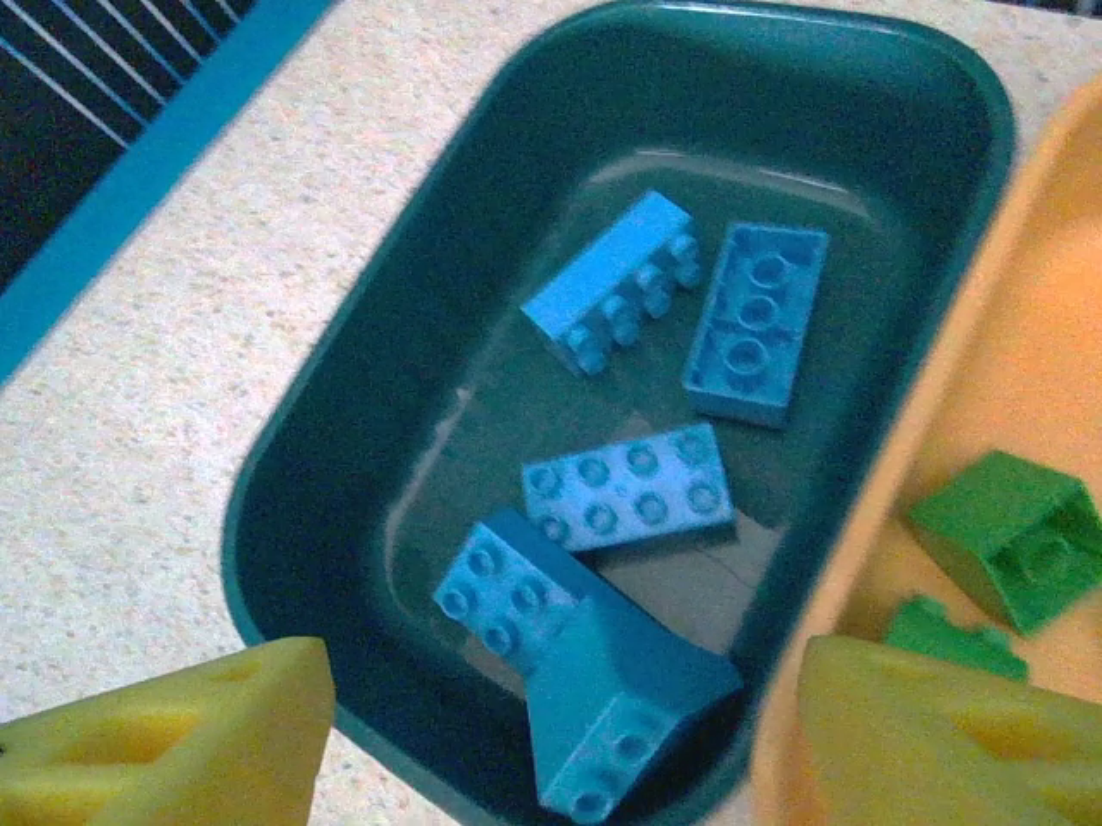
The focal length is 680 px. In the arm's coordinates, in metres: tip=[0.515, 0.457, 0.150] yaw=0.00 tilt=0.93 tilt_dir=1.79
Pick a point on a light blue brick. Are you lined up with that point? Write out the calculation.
Light blue brick: at (629, 715)
Going straight down, the gripper lands at: (637, 691)
Error right in the picture ≈ -0.002 m
Error up in the picture ≈ -0.004 m
Picture right, in the arm's axes = (cos(yaw), sin(yaw)) = (cos(0.00), sin(0.00)) = (1.000, 0.000)
Picture up, in the arm's axes = (-sin(yaw), cos(yaw)) = (0.000, 1.000)
Move = error right · picture right + error up · picture up = -0.002 · (1.000, 0.000) + (-0.004) · (0.000, 1.000) = (-0.002, -0.004) m
New position = tip + move = (0.515, 0.457) + (-0.002, -0.004) = (0.513, 0.453) m
Length of the move = √((-0.002)² + (-0.004)²) = 0.004 m
Lined up (within 0.02 m)? 0.004 < 0.02, so yes
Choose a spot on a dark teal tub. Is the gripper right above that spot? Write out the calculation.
Dark teal tub: at (371, 369)
Going straight down, the gripper lands at: (637, 691)
Error right in the picture ≈ -0.089 m
Error up in the picture ≈ 0.105 m
Picture right, in the arm's axes = (cos(yaw), sin(yaw)) = (cos(0.00), sin(0.00)) = (1.000, 0.000)
Picture up, in the arm's axes = (-sin(yaw), cos(yaw)) = (0.000, 1.000)
Move = error right · picture right + error up · picture up = -0.089 · (1.000, 0.000) + 0.105 · (0.000, 1.000) = (-0.089, 0.105) m
New position = tip + move = (0.515, 0.457) + (-0.089, 0.105) = (0.426, 0.562) m
Length of the move = √((-0.089)² + 0.105²) = 0.138 m
Lined up (within 0.02 m)? 0.138 ≥ 0.02, so no
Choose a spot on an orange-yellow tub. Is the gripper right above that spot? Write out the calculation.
Orange-yellow tub: at (1016, 310)
Going straight down, the gripper lands at: (637, 691)
Error right in the picture ≈ 0.116 m
Error up in the picture ≈ 0.110 m
Picture right, in the arm's axes = (cos(yaw), sin(yaw)) = (cos(0.00), sin(0.00)) = (1.000, 0.000)
Picture up, in the arm's axes = (-sin(yaw), cos(yaw)) = (0.000, 1.000)
Move = error right · picture right + error up · picture up = 0.116 · (1.000, 0.000) + 0.110 · (0.000, 1.000) = (0.116, 0.110) m
New position = tip + move = (0.515, 0.457) + (0.116, 0.110) = (0.631, 0.567) m
Length of the move = √(0.116² + 0.110²) = 0.160 m
Lined up (within 0.02 m)? 0.160 ≥ 0.02, so no
